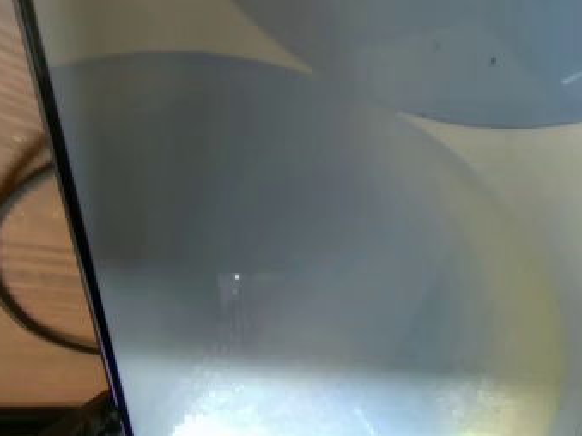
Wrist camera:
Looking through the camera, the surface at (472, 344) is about 7.5 cm away.
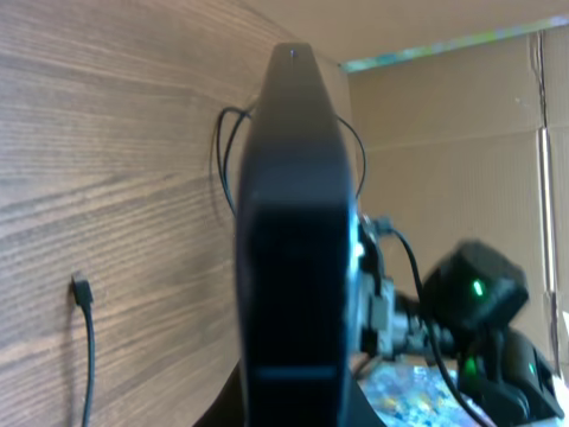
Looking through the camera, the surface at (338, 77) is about 96.2 cm away.
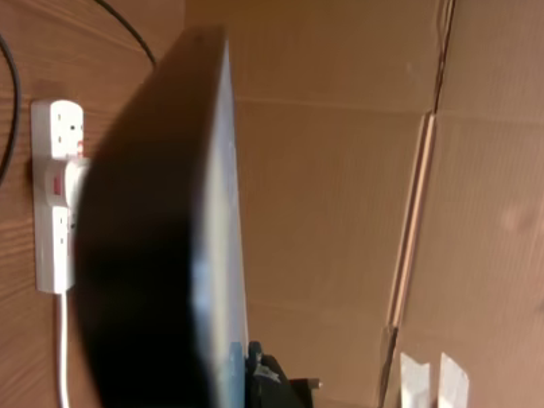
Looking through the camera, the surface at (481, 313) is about 78.5 cm away.
